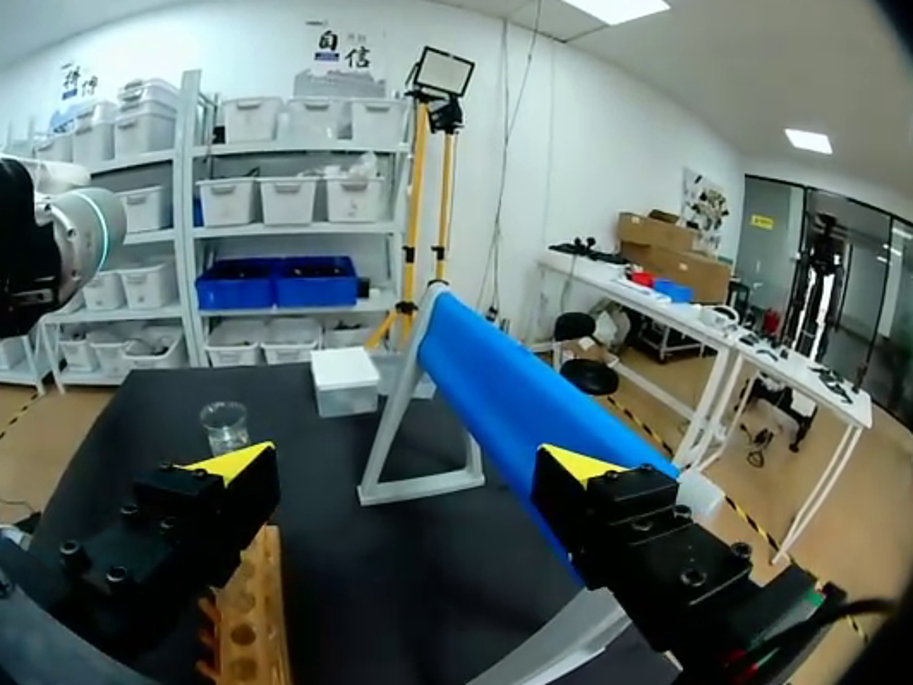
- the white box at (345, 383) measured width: 11 cm
